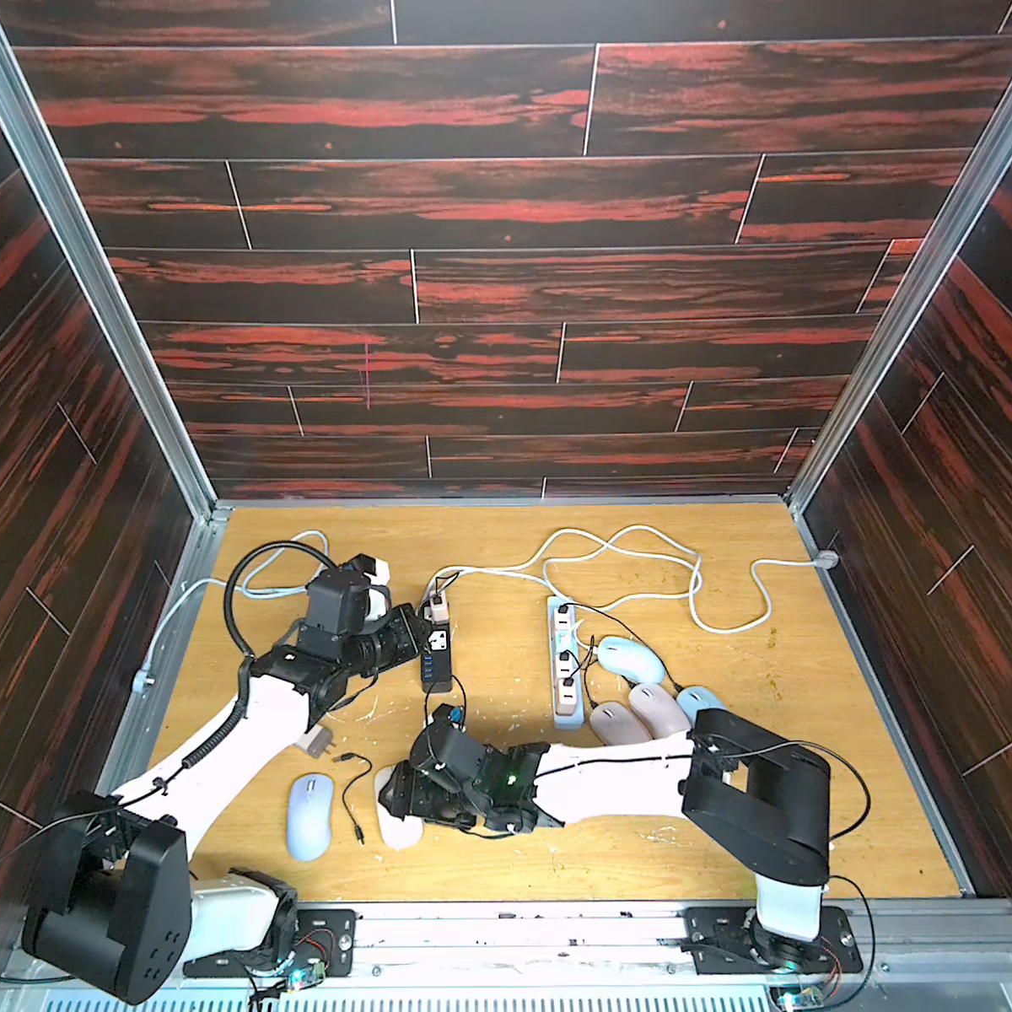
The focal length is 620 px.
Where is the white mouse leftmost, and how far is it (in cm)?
(310, 795), 83.8 cm
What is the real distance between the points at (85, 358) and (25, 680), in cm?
46.1
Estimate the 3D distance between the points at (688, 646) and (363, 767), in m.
0.556
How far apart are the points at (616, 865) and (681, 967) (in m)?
0.129
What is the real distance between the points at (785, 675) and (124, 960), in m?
0.936
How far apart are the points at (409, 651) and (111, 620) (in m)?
0.527
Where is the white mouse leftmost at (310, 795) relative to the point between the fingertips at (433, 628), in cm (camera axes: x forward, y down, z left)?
-1.1, 22.5, 16.5
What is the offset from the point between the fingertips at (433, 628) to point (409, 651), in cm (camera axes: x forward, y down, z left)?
-10.5, 1.6, 2.2
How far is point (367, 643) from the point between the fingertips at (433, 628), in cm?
15.2
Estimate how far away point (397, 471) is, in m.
1.191
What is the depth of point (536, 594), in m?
1.089
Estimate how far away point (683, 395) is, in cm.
106.7
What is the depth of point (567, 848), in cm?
82.4
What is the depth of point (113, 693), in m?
0.960
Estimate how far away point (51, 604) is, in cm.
81.8
